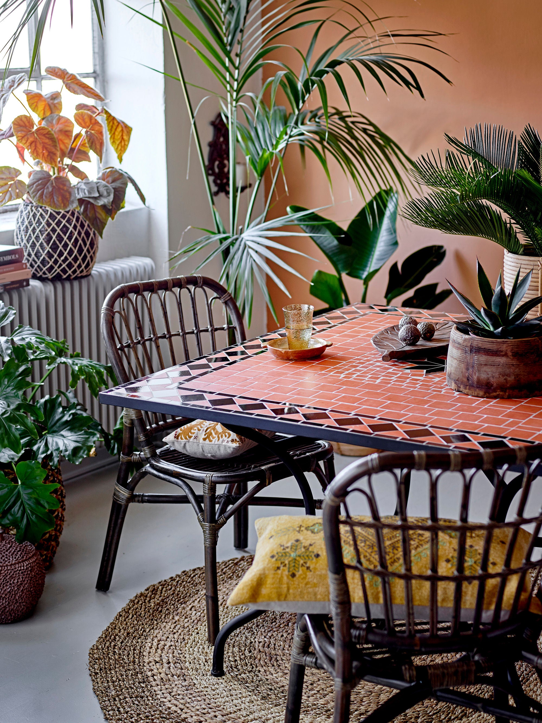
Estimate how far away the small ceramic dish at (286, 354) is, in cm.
224.0
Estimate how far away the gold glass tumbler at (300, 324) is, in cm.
224.4
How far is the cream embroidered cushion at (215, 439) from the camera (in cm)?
237.5
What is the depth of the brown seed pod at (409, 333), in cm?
226.4
